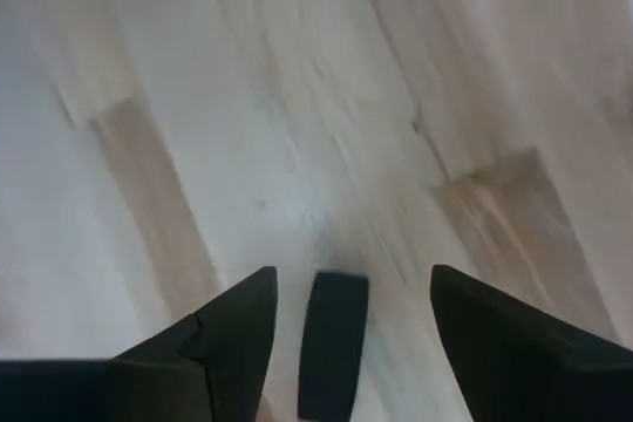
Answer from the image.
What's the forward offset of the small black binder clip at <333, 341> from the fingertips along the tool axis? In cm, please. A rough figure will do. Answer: 2
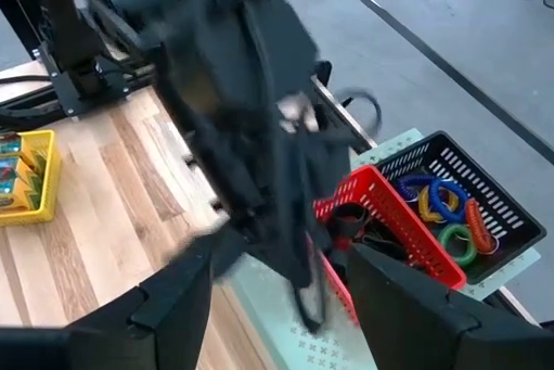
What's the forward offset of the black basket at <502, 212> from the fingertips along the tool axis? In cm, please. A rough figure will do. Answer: 26
